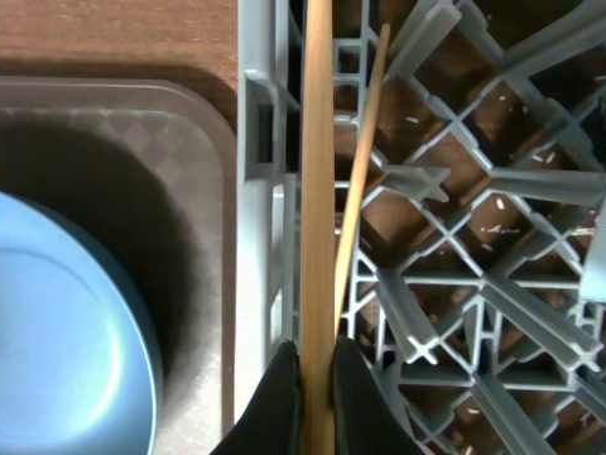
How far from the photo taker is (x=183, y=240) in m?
0.226

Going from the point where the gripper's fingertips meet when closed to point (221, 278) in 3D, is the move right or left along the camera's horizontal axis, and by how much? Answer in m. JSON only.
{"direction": "left", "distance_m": 0.045}

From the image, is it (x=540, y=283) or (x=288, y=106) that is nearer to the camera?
(x=288, y=106)

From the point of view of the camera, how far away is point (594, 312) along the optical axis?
205 mm

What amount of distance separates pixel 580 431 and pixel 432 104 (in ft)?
0.663

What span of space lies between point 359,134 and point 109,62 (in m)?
0.137

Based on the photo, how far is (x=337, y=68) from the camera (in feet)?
0.643

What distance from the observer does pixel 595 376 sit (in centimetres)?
20.7

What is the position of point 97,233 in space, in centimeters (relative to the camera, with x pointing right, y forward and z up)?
(-11.4, 22.8, -0.3)

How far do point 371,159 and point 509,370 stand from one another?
0.440ft

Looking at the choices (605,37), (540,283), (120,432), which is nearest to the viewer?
(605,37)

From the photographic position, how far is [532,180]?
0.528 feet

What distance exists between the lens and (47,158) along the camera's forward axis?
0.731 ft

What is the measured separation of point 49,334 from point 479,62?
0.276 m

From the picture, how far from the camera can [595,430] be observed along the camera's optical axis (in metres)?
0.228

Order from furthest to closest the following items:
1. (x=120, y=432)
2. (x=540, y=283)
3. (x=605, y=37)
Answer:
1. (x=120, y=432)
2. (x=540, y=283)
3. (x=605, y=37)

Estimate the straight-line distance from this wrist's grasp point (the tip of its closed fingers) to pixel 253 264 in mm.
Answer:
41

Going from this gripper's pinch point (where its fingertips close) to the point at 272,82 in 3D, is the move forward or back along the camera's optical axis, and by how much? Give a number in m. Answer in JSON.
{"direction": "forward", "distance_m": 0.029}

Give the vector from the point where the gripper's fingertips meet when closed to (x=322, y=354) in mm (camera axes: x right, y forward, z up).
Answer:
(3, -14, 9)

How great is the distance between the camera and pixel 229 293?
22.8cm

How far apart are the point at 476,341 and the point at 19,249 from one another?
0.831ft

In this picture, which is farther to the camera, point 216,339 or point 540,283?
point 216,339

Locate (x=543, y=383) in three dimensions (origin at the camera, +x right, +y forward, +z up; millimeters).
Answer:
(125, 210, -81)

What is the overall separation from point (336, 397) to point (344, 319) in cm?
15.0

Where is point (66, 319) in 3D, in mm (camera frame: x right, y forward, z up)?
(-135, 234, -52)

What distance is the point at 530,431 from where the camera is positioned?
6.57 inches

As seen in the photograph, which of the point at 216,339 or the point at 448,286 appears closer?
the point at 448,286
